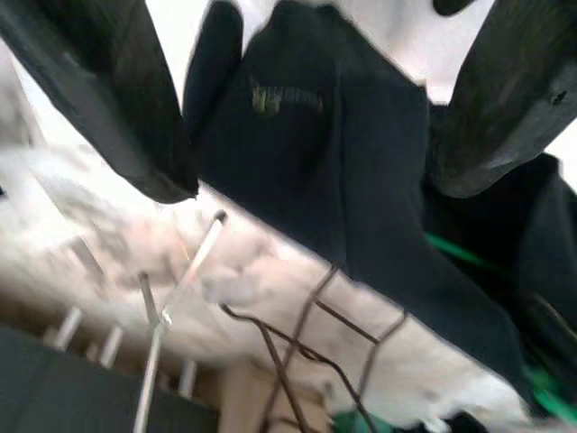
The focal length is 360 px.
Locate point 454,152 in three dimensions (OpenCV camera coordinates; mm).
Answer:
(40, -17, 86)

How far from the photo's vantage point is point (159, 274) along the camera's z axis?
1210 mm

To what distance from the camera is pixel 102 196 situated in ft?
3.24

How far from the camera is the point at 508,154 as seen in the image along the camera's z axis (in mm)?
72

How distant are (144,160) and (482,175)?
0.07 metres

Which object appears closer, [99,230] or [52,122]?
[52,122]

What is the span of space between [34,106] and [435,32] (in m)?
0.90

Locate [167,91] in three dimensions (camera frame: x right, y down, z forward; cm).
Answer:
(-2.6, -2.8, 7.6)

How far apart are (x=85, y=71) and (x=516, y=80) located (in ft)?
0.24

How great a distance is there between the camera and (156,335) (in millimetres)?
910

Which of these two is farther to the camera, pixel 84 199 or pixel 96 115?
pixel 84 199

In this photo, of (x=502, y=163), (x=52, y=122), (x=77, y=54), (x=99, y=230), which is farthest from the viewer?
(x=99, y=230)

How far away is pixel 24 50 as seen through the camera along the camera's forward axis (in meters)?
0.06

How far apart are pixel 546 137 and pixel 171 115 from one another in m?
0.08

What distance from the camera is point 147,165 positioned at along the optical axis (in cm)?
7.4

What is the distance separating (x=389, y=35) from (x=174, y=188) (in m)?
0.76

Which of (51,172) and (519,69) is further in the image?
(51,172)

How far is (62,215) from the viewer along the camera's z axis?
3.395ft

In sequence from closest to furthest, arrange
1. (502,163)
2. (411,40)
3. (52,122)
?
(502,163), (411,40), (52,122)

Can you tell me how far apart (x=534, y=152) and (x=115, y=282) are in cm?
135.7

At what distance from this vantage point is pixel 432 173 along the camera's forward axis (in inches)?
3.96

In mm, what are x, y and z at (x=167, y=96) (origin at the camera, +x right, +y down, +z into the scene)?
(-26, -27, 76)

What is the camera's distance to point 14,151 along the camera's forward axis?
902 mm
